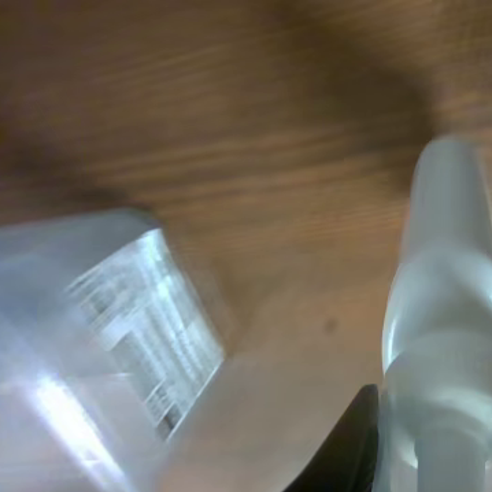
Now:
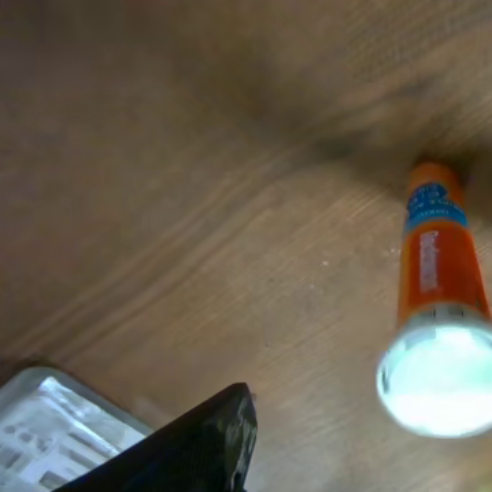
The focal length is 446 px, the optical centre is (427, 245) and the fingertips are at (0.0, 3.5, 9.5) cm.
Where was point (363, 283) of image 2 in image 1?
out of view
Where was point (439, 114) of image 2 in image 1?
out of view
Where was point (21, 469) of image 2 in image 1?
[111, 318]
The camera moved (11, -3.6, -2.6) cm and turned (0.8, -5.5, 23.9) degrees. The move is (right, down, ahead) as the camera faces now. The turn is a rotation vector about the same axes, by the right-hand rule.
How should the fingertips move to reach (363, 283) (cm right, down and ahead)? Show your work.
Match in image 1: out of view, so can't triangulate
Estimated depth ≈ 25.1 cm
Right of the camera = (x - centre x) × depth / focal length = (363 - 427) × 25.1 / 446 = -3.6 cm
Down from the camera = (y - centre y) × depth / focal length = (283 - 245) × 25.1 / 446 = 2.1 cm
From the fingertips = (right, down, depth) - fingertips = (-3.6, 2.1, 25.1) - (0.0, 3.5, 9.5) = (-3.6, -1.4, 15.6) cm
If I closed now, would that point be between the fingertips? no
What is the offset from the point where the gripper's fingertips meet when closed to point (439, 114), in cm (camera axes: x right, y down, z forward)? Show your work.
Match in image 1: out of view, so can't triangulate
Estimated depth ≈ 20.9 cm
Right of the camera = (x - centre x) × depth / focal length = (439 - 427) × 20.9 / 446 = 0.6 cm
Down from the camera = (y - centre y) × depth / focal length = (114 - 245) × 20.9 / 446 = -6.1 cm
From the fingertips = (right, down, depth) - fingertips = (0.6, -6.1, 20.9) - (0.0, 3.5, 9.5) = (0.6, -9.6, 11.4) cm
If I closed now, would that point be between the fingertips? no
